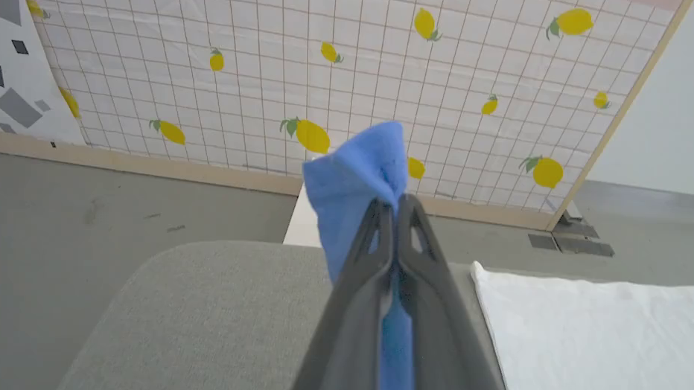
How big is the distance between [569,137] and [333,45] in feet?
1.91

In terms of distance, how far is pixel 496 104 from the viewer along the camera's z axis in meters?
0.79

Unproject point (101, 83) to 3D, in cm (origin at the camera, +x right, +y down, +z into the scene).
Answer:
(-56.4, -25.8, 87.4)

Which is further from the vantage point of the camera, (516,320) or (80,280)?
(80,280)

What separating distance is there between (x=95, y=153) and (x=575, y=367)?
1164 millimetres

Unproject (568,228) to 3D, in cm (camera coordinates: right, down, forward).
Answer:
(66.3, 10.2, 104.1)

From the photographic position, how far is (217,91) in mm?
852

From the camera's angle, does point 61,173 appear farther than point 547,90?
Yes

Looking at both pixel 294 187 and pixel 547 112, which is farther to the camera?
pixel 294 187

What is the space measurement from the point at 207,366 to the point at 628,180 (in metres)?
1.26

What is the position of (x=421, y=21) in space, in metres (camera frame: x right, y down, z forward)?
(0.146, -0.340, 0.693)

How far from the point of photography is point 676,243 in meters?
1.04

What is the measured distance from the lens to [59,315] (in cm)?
74.0

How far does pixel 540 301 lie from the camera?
41.6 cm

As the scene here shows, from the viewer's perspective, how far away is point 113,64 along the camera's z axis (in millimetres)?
835

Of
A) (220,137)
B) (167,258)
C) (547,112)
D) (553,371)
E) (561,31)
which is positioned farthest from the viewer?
(220,137)

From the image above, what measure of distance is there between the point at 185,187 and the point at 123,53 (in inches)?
14.34

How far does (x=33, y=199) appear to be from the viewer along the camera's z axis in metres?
0.97

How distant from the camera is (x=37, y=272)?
2.675 ft

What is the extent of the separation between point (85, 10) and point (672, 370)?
3.663 feet

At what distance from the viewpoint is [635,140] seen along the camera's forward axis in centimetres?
97.5

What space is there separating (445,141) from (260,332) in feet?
2.12

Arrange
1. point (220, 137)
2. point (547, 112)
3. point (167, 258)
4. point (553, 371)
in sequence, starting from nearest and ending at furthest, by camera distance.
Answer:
point (553, 371), point (167, 258), point (547, 112), point (220, 137)
